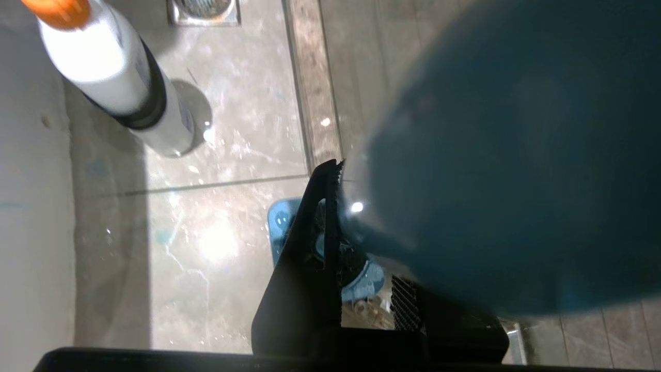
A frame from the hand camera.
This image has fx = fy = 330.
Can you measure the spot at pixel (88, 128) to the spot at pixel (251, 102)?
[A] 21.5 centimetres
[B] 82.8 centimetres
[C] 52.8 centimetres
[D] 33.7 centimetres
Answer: A
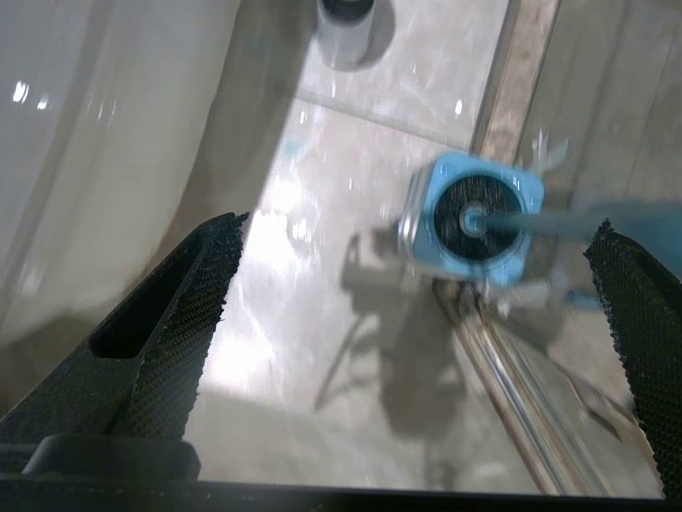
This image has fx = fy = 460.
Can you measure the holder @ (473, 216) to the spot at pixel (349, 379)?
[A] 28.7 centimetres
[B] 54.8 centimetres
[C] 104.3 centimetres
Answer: A
